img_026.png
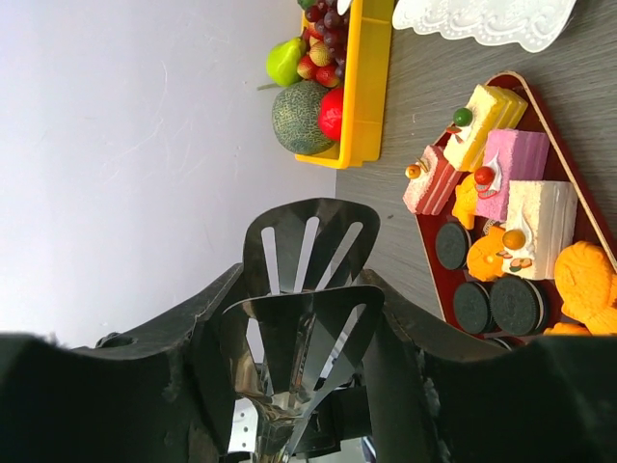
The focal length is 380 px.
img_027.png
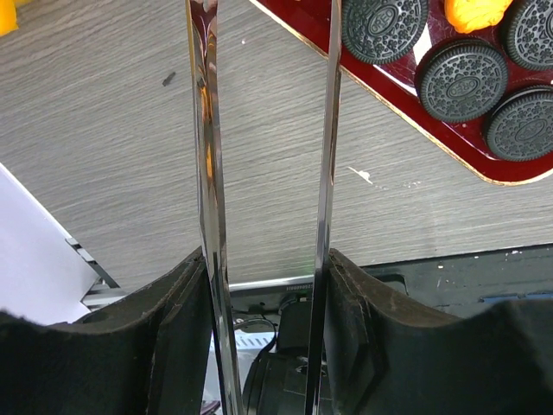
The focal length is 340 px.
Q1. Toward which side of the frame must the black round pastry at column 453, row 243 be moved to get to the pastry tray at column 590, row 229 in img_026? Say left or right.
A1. right

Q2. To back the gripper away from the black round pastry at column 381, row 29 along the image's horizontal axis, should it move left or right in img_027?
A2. left

